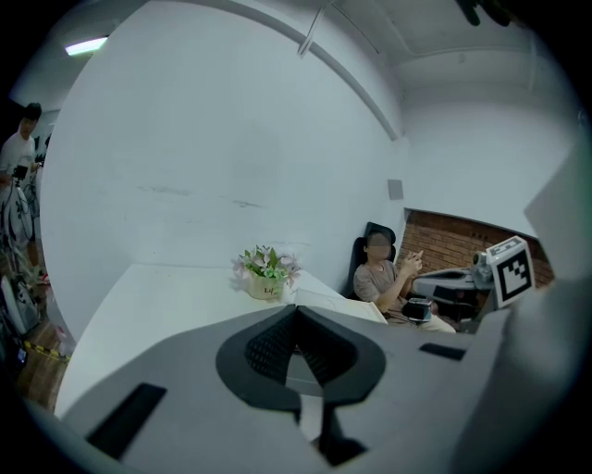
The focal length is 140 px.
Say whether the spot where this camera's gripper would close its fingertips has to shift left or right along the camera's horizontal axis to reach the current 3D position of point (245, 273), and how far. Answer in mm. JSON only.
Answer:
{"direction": "left", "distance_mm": 163}

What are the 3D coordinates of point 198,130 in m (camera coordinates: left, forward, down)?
(0.364, 0.382, -0.400)

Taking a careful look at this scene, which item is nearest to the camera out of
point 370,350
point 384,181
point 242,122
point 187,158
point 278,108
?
point 370,350

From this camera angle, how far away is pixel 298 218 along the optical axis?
2.398ft

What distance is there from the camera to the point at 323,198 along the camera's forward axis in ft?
2.614

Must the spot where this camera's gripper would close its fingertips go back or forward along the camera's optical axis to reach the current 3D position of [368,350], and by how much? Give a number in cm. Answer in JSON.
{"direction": "back", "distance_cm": 6.0}

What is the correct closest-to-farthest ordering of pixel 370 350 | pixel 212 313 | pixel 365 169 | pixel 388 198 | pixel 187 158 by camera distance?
pixel 370 350
pixel 212 313
pixel 187 158
pixel 365 169
pixel 388 198

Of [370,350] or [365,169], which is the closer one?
[370,350]

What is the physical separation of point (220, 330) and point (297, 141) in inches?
30.15

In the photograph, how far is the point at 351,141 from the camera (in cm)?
81.9

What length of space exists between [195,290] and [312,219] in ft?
2.102

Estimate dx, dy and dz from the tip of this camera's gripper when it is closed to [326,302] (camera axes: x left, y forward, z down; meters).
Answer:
(-0.080, 0.263, 0.133)

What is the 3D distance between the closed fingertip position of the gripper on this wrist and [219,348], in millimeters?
74

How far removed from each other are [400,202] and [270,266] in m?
1.539

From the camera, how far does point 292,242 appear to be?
2.450ft

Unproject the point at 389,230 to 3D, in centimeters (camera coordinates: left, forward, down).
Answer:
(-85.9, 114.1, -6.4)

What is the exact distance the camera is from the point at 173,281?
0.365 m

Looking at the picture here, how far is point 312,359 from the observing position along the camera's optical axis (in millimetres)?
84

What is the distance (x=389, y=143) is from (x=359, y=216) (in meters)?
0.974

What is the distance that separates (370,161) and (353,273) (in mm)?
954

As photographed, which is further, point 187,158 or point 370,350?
point 187,158

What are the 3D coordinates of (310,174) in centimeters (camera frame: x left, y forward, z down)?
(-7.6, 70.6, -33.4)

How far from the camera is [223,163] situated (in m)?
0.472

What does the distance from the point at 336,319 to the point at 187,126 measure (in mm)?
686

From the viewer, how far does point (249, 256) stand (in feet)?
1.462

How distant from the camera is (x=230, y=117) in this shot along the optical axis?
0.428 metres

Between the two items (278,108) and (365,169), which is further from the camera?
(365,169)
